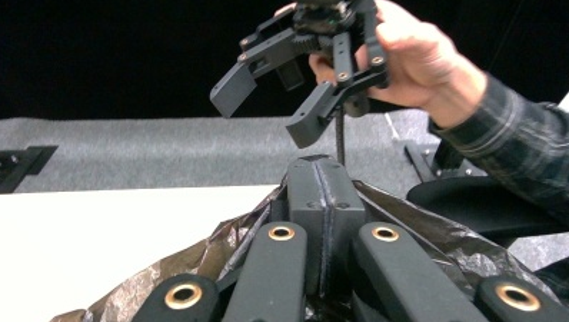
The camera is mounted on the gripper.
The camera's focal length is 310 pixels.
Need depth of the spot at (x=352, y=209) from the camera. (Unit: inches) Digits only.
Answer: 3.1
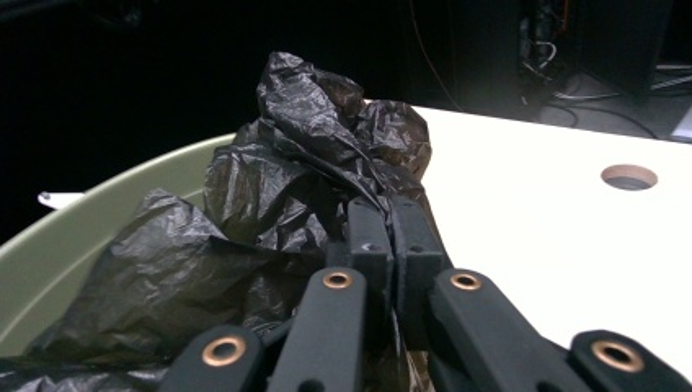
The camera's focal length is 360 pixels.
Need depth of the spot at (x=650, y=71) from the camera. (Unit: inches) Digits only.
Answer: 56.0
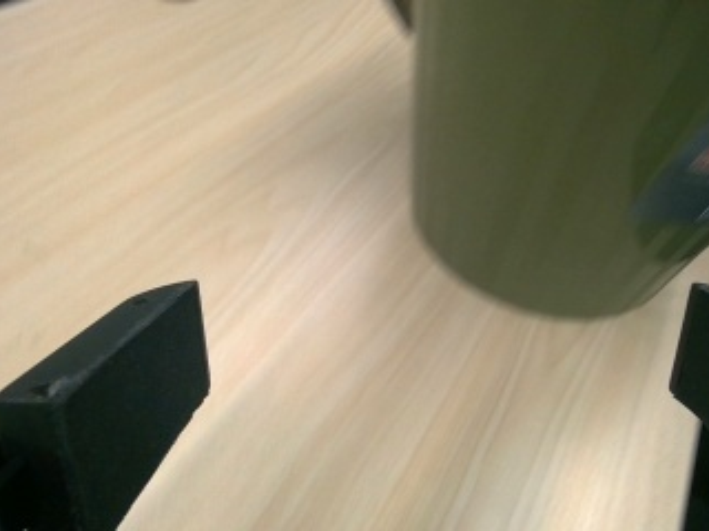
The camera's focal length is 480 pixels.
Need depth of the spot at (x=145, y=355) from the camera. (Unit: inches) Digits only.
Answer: 2.8
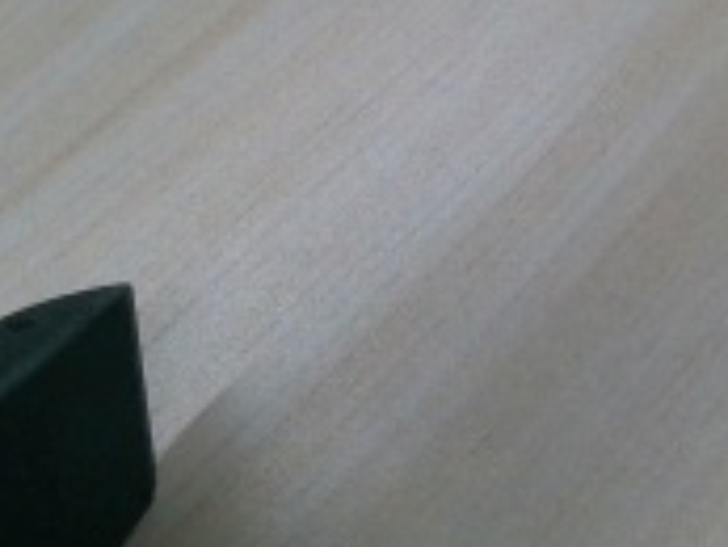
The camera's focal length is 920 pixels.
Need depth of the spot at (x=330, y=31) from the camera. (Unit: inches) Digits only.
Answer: 5.3
